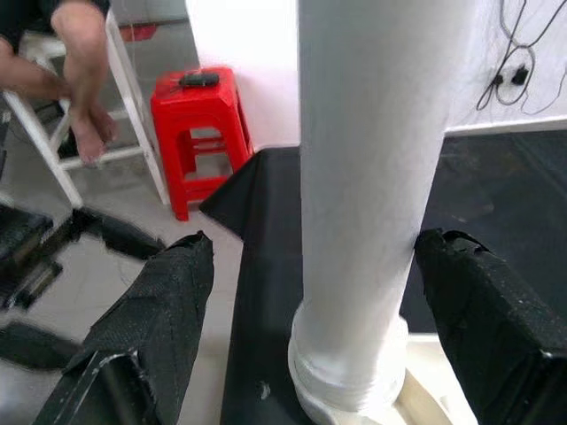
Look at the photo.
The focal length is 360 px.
**Depth reading at point <529, 158> (meters)? A rough figure will do.**
That's 0.40 meters.

**Say the depth of point <558, 163>. Answer in meters. A rough figure will do.**
The camera is 0.39 meters from point <558, 163>.

**Point <172, 94> is how far from the camera (meters)? A rough figure will do.**
Somewhere near 1.07 meters.

**Compare point <345, 57> with point <274, 409>: which one is closer to the camera?**
Point <345, 57>.

**Compute the depth of point <333, 399> in camera coordinates. Answer in meters. A rough figure will do.**
0.16 meters, roughly.

